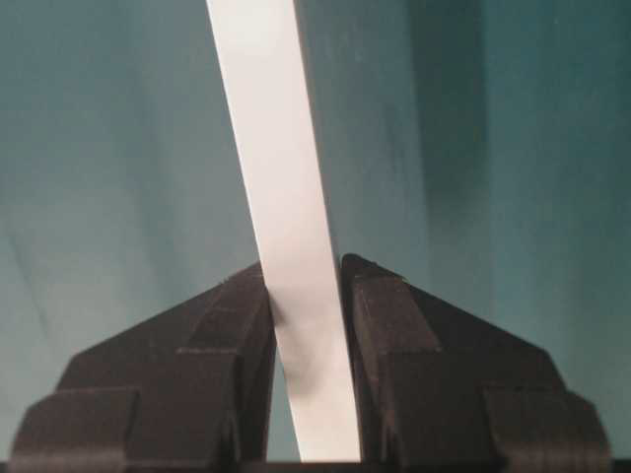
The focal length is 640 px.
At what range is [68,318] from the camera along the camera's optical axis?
1.184 feet

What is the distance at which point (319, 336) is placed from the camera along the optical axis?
0.135 metres

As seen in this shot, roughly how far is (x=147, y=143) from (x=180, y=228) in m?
0.048

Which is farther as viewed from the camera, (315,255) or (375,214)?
(375,214)

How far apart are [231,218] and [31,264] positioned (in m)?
0.113

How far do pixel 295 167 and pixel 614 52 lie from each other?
0.226 m

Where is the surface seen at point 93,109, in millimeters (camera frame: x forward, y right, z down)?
(307, -105, -65)

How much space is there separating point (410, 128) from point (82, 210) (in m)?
0.172

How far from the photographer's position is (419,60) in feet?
0.967

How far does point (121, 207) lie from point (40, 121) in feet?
0.184

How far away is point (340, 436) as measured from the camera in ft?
0.476

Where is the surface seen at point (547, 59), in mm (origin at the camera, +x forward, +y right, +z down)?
(291, 107, -85)

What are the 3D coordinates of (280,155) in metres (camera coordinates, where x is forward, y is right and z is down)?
(0.121, -0.006, -0.017)

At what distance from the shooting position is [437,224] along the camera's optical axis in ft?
1.078

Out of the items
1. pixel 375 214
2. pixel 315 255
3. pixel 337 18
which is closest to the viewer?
pixel 315 255

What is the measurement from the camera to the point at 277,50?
0.114 metres

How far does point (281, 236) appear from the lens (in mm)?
127

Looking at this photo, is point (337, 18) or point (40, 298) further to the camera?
point (40, 298)

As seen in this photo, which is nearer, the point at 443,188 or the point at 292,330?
the point at 292,330

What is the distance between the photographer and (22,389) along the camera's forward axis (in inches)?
15.14

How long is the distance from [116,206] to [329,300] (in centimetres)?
22.6

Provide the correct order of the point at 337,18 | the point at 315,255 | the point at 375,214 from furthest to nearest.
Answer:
the point at 375,214
the point at 337,18
the point at 315,255

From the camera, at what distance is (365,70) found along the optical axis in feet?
0.974
